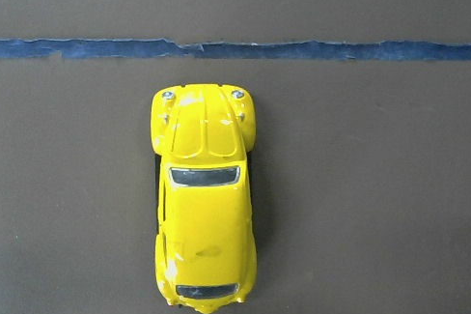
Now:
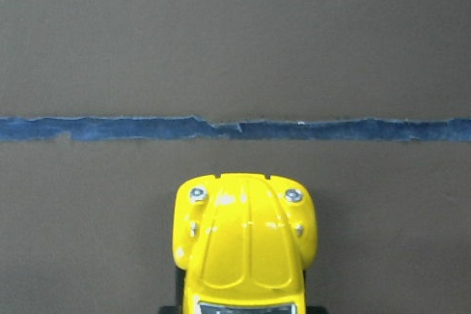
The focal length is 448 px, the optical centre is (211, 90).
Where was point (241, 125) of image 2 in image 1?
[204, 46]
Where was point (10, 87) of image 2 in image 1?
[10, 14]
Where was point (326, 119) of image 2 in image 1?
[275, 41]
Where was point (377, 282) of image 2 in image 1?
[318, 177]
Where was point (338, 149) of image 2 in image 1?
[285, 66]
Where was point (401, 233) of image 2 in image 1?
[338, 136]
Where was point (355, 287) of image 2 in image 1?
[299, 181]
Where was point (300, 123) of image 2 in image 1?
[253, 44]
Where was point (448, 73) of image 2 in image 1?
[380, 2]
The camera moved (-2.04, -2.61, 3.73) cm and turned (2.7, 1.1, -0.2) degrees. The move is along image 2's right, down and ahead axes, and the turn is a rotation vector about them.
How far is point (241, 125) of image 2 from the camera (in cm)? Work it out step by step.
Match in image 1: (204, 46)
Lens distortion: small
With the camera's turn undone = (204, 46) rotated by (-2.7, -1.1, 0.2) degrees = (196, 67)
Parallax in y = 67 - 125 = -58 px
Pixels from centre = 67 - 90 = -23 px
Depth = (focal length * move down - pixels from centre * move ahead) / parallax = (448 * (-2.61) - (-23) * 3.73) / (-58) = (-1169.28 - (-85.79)) / (-58) = -1083.49 / (-58) = 18.7 cm
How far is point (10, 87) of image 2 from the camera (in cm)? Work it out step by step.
Match in image 1: (10, 14)
Lens distortion: small
With the camera's turn undone = (10, 14) rotated by (-2.7, -1.1, 0.2) degrees = (1, 34)
Parallax in y = 34 - 87 = -53 px
Pixels from centre = 34 - 90 = -56 px
Depth = (focal length * move down - pixels from centre * move ahead) / parallax = (448 * (-2.61) - (-56) * 3.73) / (-53) = (-1169.28 - (-208.88)) / (-53) = -960.4 / (-53) = 18.1 cm
